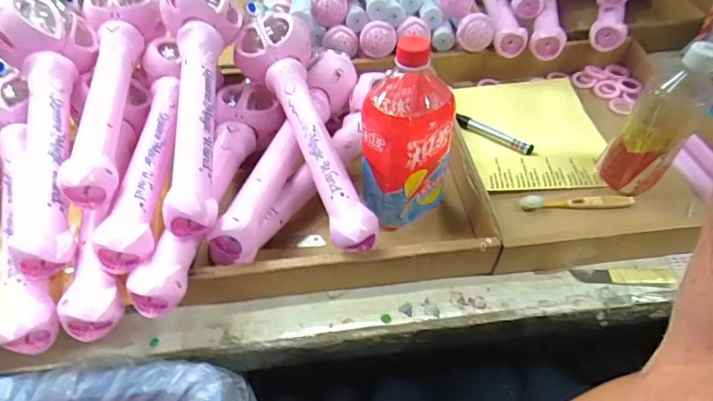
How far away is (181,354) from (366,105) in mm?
315

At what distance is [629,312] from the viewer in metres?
0.485

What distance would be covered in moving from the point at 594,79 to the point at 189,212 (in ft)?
2.192

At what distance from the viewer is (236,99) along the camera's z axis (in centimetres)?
58.4

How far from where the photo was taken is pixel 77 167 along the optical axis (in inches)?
16.57

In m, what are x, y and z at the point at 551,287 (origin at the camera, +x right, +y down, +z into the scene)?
(0.216, 0.096, 0.500)

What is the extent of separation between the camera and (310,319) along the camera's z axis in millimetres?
477

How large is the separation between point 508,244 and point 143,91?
488mm

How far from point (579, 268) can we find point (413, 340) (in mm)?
210

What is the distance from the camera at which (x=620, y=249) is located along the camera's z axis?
49.5 cm

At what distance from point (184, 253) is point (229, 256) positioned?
0.046 m

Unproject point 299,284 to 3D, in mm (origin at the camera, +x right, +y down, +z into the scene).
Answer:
(-61, 90, 482)

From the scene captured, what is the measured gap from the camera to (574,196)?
569mm

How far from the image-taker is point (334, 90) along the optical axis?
2.030 feet

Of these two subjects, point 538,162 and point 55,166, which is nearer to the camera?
point 55,166

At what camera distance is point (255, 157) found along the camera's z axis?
0.626m

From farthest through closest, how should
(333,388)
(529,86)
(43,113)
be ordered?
(529,86), (333,388), (43,113)

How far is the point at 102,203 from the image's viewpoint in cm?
43.3

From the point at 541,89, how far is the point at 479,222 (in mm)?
313

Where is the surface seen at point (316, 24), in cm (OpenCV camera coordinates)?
(-6.3, -27.5, 70.2)

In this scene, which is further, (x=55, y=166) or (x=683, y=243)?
(x=683, y=243)

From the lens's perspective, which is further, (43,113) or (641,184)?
(641,184)

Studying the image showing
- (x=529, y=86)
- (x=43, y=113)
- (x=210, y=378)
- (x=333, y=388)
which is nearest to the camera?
(x=210, y=378)
